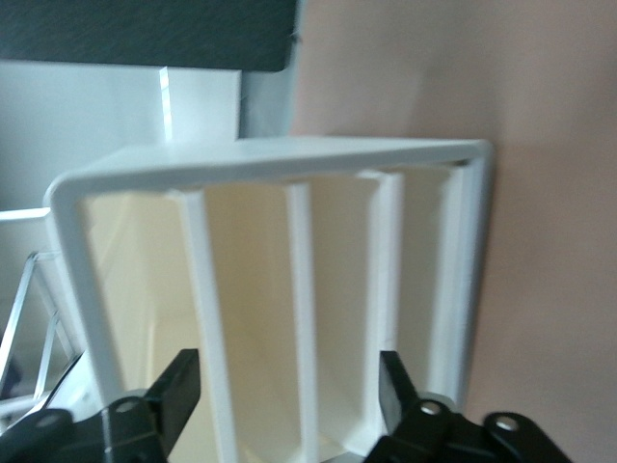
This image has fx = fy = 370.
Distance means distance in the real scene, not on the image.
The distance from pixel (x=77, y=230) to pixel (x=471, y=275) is 0.286 m.
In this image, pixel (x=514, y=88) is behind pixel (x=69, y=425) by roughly 0.161 m.
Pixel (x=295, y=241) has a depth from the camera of 0.251 m.
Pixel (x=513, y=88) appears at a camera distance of 0.268 m.
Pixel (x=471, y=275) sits 0.314 m from the camera.
